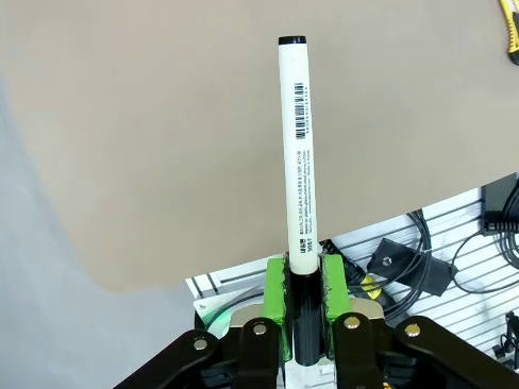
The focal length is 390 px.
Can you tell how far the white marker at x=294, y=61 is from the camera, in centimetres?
Around 11.6 cm
